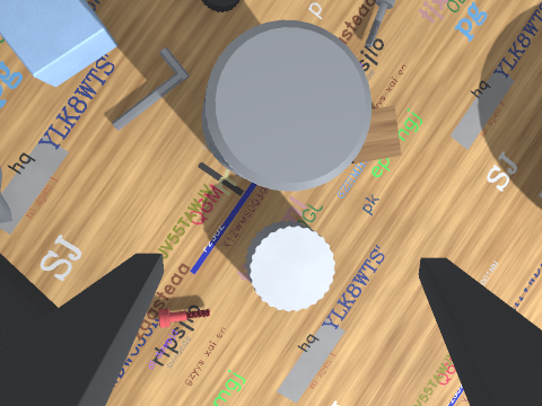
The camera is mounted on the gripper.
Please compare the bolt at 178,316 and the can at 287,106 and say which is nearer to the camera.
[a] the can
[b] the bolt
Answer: [a] the can
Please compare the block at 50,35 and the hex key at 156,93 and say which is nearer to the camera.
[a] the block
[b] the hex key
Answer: [a] the block
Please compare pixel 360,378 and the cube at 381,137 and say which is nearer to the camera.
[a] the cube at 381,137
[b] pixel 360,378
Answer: [a] the cube at 381,137
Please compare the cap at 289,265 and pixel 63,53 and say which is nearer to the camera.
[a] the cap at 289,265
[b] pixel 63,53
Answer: [b] pixel 63,53
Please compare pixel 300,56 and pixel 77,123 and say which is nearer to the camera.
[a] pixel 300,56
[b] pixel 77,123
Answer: [a] pixel 300,56
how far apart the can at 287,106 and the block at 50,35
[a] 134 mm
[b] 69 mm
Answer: [a] 134 mm
